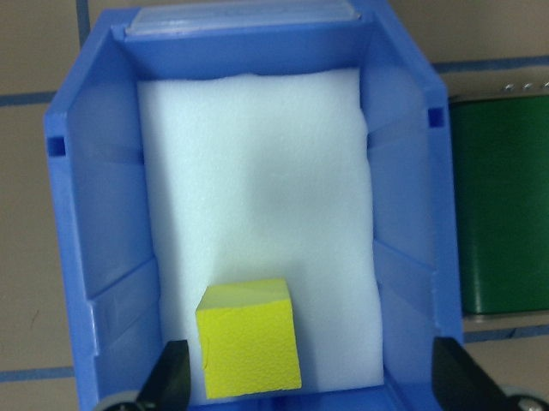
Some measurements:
[INFO] the yellow block seen at (249, 348) width across (cm): 6
[INFO] 3D distance between the blue bin seen at (99, 257) and the yellow block seen at (249, 348) (cm): 11
